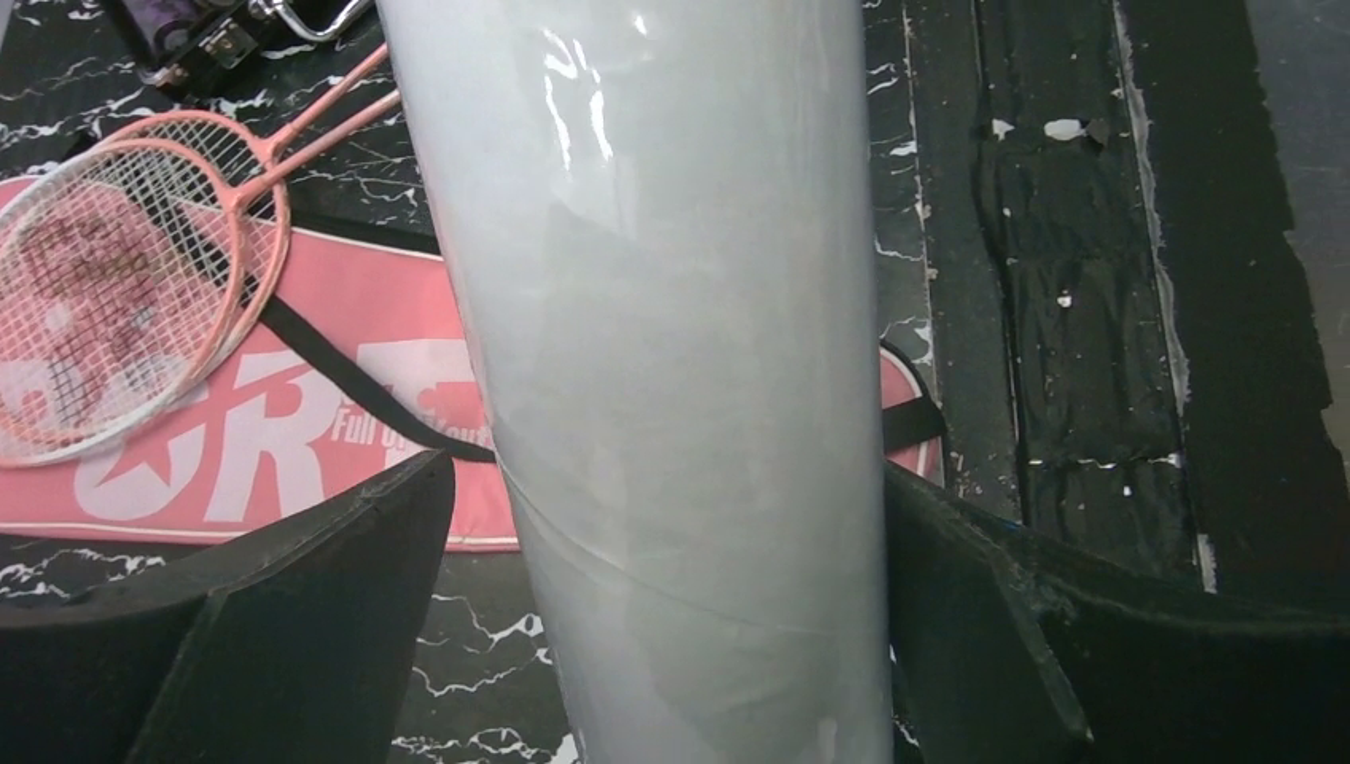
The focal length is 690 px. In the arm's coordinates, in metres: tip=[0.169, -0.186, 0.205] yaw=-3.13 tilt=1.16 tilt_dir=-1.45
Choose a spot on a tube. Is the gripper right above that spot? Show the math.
Tube: at (685, 366)
Where the gripper would land: (652, 470)
Error right in the picture ≈ 0.019 m
Error up in the picture ≈ 0.006 m
Picture right, in the arm's axes = (cos(yaw), sin(yaw)) = (cos(-3.13), sin(-3.13)) = (-1.000, -0.012)
Picture up, in the arm's axes = (-sin(yaw), cos(yaw)) = (0.012, -1.000)
Move = error right × picture right + error up × picture up = 0.019 × (-1.000, -0.012) + 0.006 × (0.012, -1.000) = (-0.019, -0.006) m
Goal = tip + move = (0.169, -0.186) + (-0.019, -0.006) = (0.150, -0.192) m
Distance to move = √((-0.019)² + (-0.006)²) = 0.01992 m
Lined up (within 0.02 m)? 0.01992 < 0.02, so yes
